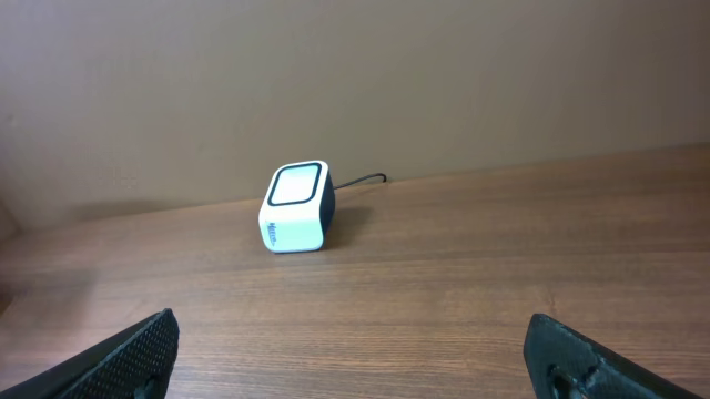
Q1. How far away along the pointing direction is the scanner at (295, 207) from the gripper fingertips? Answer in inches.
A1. Roughly 14.1 inches.

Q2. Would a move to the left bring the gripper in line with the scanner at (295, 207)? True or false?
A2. true

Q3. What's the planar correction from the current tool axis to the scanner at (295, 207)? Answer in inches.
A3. 3.0 inches to the left; 5.4 inches down.

